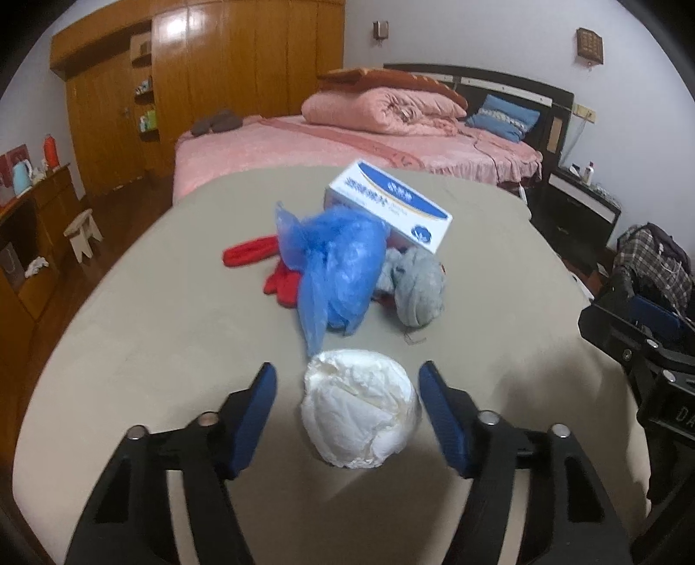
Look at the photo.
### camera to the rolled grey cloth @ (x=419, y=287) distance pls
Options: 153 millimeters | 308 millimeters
153 millimeters

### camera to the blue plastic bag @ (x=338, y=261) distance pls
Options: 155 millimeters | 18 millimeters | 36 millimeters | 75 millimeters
155 millimeters

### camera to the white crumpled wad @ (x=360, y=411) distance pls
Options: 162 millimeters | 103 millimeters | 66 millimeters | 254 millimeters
103 millimeters

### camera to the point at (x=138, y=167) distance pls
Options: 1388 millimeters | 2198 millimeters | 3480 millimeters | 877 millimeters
2198 millimeters

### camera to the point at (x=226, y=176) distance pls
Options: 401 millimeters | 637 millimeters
401 millimeters

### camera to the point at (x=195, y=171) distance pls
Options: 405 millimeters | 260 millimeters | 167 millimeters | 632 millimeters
632 millimeters

